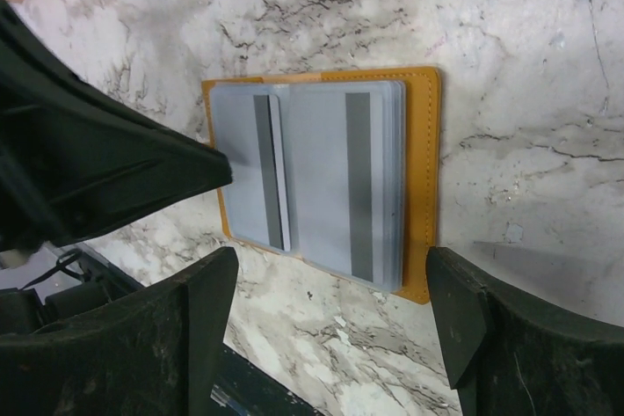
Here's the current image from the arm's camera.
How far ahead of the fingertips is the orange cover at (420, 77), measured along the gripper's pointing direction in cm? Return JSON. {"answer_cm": 5.3}
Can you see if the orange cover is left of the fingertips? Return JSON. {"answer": false}
